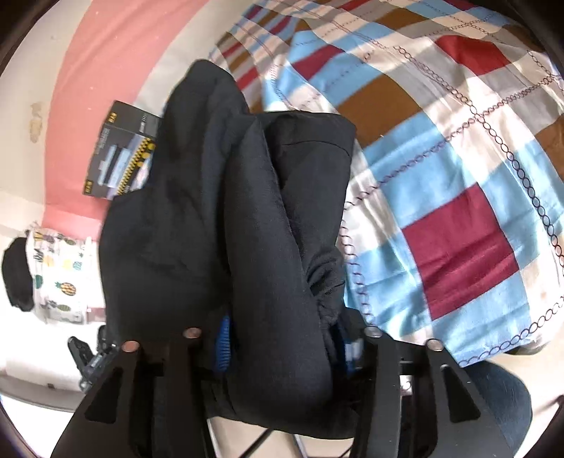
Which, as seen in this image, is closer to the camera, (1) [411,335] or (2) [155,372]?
(2) [155,372]

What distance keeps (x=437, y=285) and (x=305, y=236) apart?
91 mm

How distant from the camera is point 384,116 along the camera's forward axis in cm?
15.6

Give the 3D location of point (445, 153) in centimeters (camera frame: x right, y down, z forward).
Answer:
(12.0, -6.1, 11.7)

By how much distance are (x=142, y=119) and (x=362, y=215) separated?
2.843 feet

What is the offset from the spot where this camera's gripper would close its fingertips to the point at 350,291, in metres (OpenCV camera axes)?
(0.049, 0.002, 0.019)

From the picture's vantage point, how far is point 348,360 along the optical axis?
67mm

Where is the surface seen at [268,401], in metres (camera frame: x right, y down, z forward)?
(-0.005, 0.070, 0.074)

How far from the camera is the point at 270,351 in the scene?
0.083 m

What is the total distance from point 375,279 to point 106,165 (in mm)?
952

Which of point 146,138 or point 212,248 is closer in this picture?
point 212,248

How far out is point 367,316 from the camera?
135 mm

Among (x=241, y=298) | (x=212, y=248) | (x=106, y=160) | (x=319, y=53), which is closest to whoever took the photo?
(x=241, y=298)

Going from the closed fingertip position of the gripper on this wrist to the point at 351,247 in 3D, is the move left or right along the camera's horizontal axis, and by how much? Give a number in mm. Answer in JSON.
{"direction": "right", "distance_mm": 52}

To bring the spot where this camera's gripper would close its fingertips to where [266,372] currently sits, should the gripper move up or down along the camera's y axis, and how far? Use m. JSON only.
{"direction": "down", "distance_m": 0.021}

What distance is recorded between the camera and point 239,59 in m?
0.411

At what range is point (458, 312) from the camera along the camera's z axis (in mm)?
92

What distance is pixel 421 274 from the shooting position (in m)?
0.117

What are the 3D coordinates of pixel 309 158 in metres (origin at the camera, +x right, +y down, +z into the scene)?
(0.019, -0.051, 0.135)

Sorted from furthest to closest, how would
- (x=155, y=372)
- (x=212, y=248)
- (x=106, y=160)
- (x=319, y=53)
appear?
(x=106, y=160) → (x=319, y=53) → (x=212, y=248) → (x=155, y=372)

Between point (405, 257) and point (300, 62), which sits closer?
point (405, 257)

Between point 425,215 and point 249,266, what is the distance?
11.8 centimetres

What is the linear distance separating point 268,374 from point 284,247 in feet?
0.198

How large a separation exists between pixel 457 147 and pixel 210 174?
18.6cm

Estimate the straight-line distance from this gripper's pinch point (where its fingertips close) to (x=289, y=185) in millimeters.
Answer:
68

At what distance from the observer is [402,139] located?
0.142 metres

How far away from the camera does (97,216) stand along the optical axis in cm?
109.7
